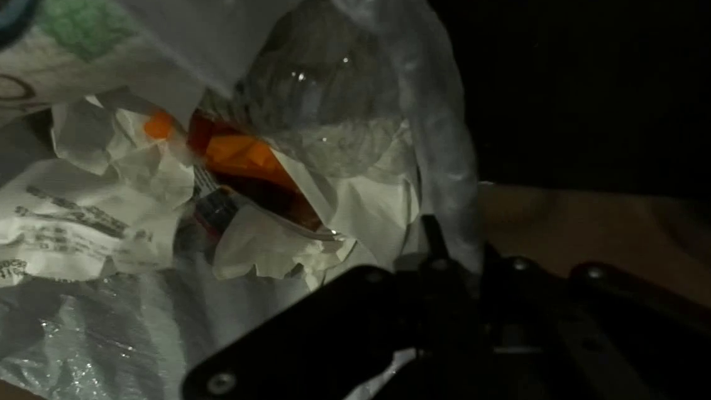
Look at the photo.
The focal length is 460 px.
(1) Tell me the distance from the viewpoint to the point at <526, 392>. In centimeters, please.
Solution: 8.5
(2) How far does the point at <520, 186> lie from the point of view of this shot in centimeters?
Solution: 51.0
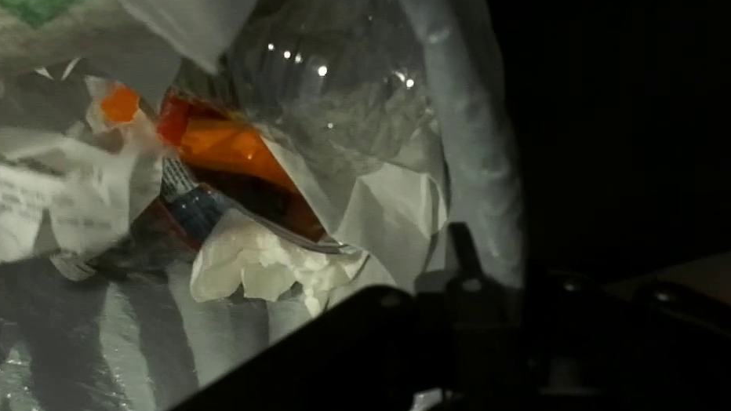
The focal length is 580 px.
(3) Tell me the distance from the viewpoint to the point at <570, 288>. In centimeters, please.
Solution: 12.7
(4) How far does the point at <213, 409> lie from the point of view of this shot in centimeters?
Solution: 9.0
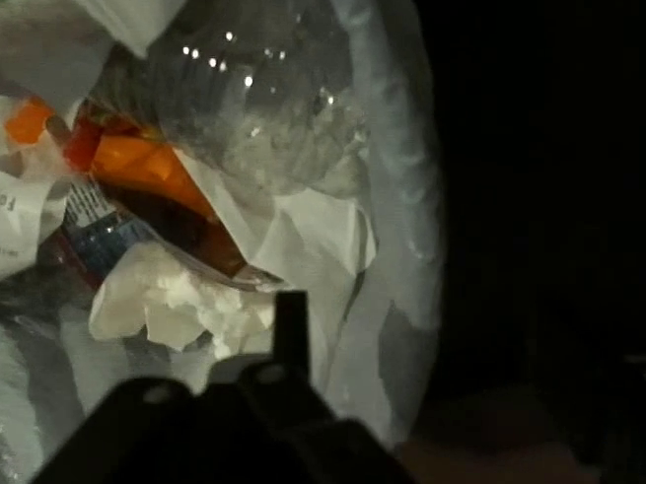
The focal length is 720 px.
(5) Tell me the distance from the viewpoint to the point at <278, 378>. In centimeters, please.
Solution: 12.2
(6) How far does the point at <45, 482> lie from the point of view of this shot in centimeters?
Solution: 9.4
